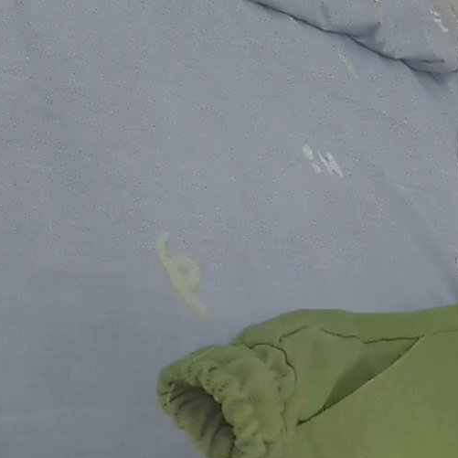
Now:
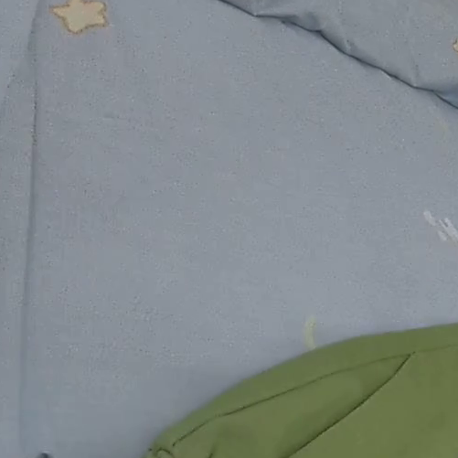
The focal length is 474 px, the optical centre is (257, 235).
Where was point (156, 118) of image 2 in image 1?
[42, 70]
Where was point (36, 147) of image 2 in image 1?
out of view
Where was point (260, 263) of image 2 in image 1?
[122, 189]
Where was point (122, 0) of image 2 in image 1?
out of view
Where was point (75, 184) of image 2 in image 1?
out of view
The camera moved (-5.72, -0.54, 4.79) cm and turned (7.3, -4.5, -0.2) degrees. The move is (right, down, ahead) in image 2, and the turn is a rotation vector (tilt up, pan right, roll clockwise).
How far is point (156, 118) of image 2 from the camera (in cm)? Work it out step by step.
In image 1: (42, 70)
Lens distortion: too large to triangulate
Estimated depth ≈ 23.8 cm
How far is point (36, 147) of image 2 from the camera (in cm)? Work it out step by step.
In image 1: out of view, so can't triangulate
Estimated depth ≈ 18.4 cm
